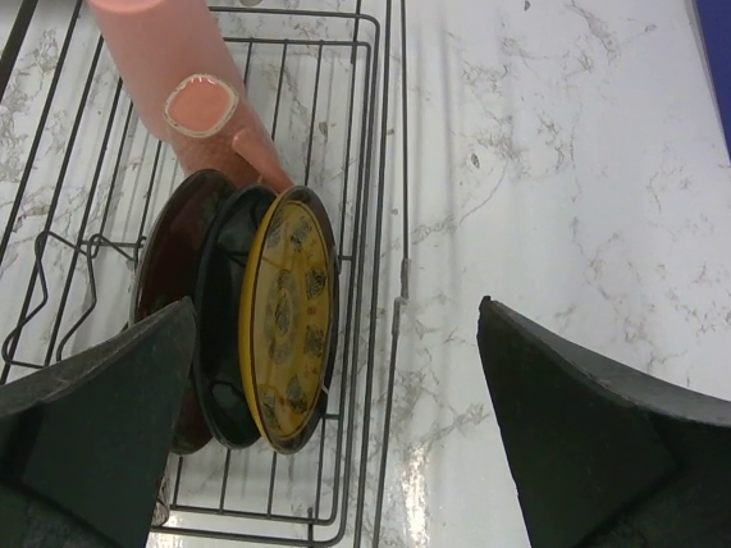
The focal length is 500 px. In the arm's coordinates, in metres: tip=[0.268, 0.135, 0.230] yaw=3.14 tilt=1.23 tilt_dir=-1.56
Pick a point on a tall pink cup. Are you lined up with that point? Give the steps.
Tall pink cup: pixel (154, 17)
Spot straight below the gripper: (351, 383)
Gap right in the picture ≈ -0.107 m
Gap up in the picture ≈ 0.191 m
Picture right, in the arm's axes = (cos(yaw), sin(yaw)) = (cos(3.14), sin(3.14)) = (-1.000, 0.002)
Picture up, in the arm's axes = (-sin(yaw), cos(yaw)) = (-0.002, -1.000)
Move = gap right × picture right + gap up × picture up = -0.107 × (-1.000, 0.002) + 0.191 × (-0.002, -1.000) = (0.107, -0.191) m
Goal = tip + move = (0.268, 0.135) + (0.107, -0.191) = (0.375, -0.056) m
Length of the move = √(0.107² + (-0.191)²) = 0.219 m
Lined up (within 0.02 m)? 0.219 ≥ 0.02, so no
